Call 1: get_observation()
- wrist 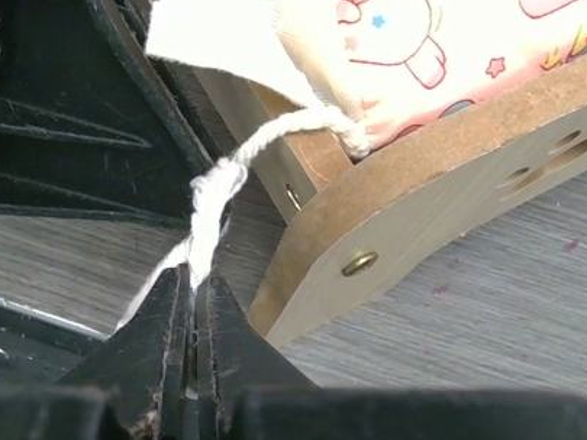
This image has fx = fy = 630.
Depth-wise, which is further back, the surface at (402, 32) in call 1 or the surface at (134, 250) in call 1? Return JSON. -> {"answer": "surface at (134, 250) in call 1"}
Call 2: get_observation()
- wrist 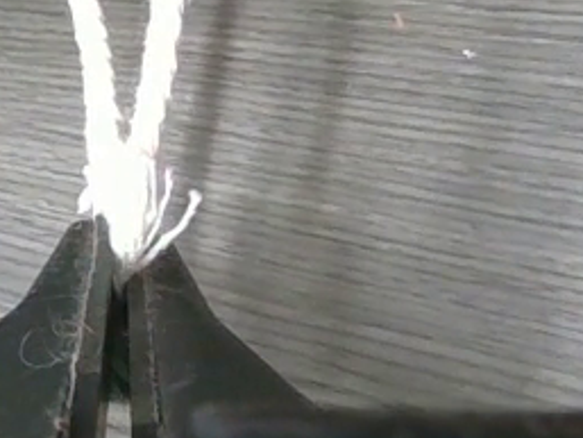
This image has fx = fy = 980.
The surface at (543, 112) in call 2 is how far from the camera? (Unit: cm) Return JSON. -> {"answer_cm": 18.1}
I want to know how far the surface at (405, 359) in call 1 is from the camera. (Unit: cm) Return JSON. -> {"answer_cm": 28.6}
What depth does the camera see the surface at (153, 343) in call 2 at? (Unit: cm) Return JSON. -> {"answer_cm": 9.8}
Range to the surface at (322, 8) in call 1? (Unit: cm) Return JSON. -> {"answer_cm": 18.0}
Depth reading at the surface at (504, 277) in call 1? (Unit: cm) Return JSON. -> {"answer_cm": 31.2}
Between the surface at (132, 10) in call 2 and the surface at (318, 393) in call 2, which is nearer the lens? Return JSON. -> {"answer": "surface at (318, 393) in call 2"}
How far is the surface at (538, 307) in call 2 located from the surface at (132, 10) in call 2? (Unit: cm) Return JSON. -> {"answer_cm": 10.4}
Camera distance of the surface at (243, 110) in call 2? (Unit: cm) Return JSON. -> {"answer_cm": 19.9}
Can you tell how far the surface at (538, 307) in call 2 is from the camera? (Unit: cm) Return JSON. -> {"answer_cm": 17.4}
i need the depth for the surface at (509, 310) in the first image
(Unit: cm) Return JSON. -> {"answer_cm": 30.5}
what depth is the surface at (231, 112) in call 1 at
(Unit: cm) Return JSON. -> {"answer_cm": 21.8}
